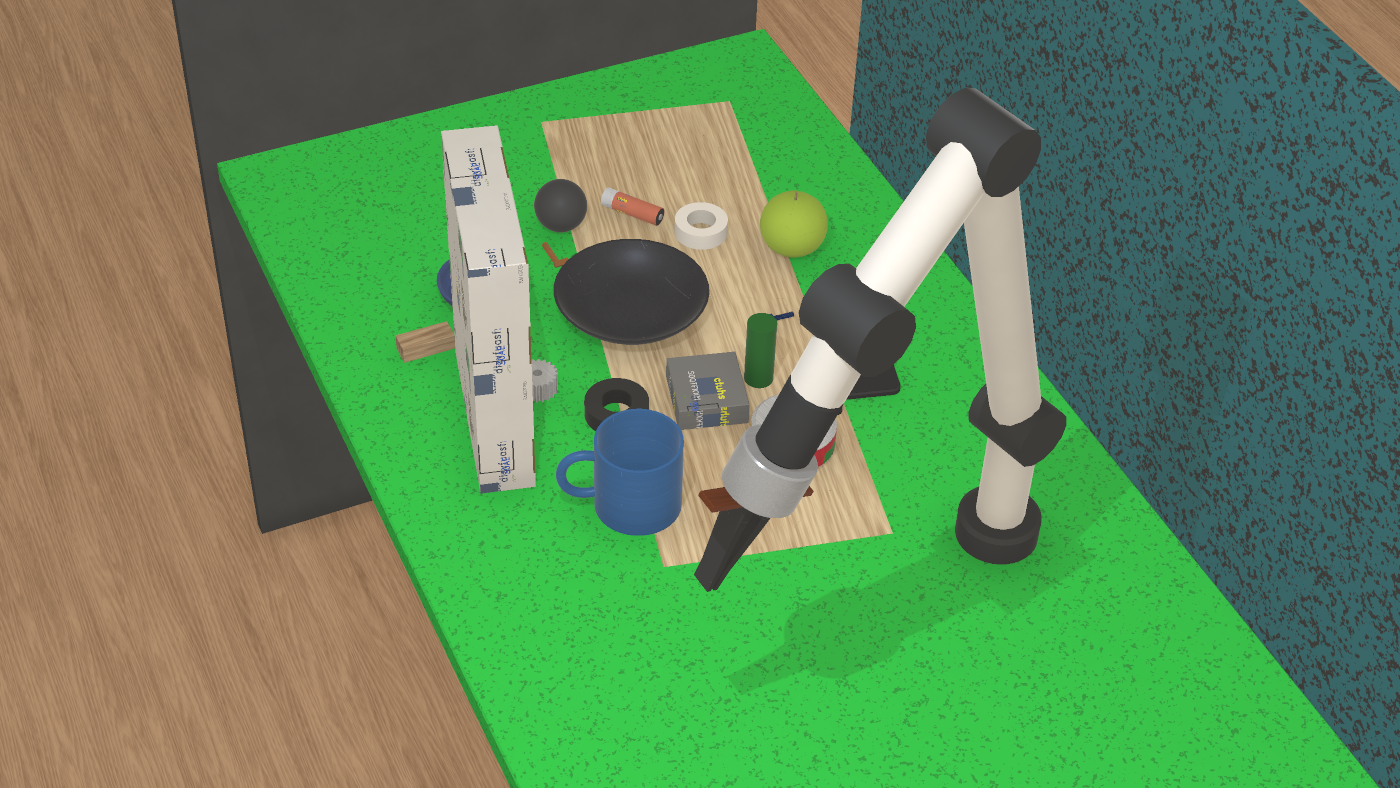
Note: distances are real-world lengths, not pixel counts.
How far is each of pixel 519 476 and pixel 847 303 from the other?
592 mm

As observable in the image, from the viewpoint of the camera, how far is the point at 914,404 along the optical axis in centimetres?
226.4

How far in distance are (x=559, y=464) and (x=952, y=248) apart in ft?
2.695

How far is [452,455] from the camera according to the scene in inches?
86.35

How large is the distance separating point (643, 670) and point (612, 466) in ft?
0.640

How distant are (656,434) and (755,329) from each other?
0.166 metres

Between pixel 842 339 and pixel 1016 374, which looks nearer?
pixel 842 339

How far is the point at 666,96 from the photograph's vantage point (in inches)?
103.32

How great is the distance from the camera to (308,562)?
2967mm

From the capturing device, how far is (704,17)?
8.971 feet

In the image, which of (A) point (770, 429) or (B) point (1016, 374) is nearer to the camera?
(A) point (770, 429)

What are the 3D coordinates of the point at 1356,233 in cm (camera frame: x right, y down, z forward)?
(58.9, -14.4, 198.6)

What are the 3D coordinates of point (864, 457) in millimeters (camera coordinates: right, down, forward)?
(164, 63, 2208)

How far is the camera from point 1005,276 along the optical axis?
1.821 metres

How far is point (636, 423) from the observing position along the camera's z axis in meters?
2.133

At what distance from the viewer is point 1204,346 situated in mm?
2272
